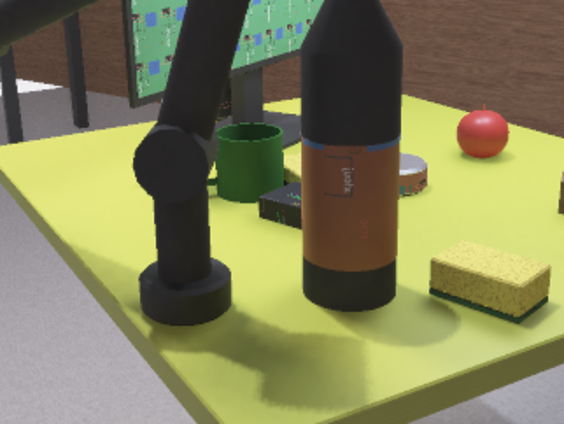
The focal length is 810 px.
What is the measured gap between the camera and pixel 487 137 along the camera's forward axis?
44.34 inches

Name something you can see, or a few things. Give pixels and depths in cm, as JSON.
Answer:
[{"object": "bottle", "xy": [351, 144], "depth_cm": 68.5}, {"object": "sponge", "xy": [491, 281], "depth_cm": 72.2}]

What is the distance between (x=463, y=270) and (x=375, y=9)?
0.24m

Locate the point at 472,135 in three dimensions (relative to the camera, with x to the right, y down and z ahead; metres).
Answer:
(0.260, -0.106, 1.132)

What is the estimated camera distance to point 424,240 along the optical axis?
89.1cm

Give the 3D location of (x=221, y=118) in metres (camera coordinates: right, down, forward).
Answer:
(-0.104, -0.162, 1.390)

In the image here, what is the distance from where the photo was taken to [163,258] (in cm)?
71.5

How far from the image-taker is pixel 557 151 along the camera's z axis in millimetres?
1189

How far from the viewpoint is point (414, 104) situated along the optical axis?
1.48 m

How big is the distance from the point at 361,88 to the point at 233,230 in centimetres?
31.0

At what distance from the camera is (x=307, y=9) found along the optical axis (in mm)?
1364

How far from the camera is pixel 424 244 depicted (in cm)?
88.2

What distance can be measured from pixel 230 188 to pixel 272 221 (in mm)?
89

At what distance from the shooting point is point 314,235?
0.73m
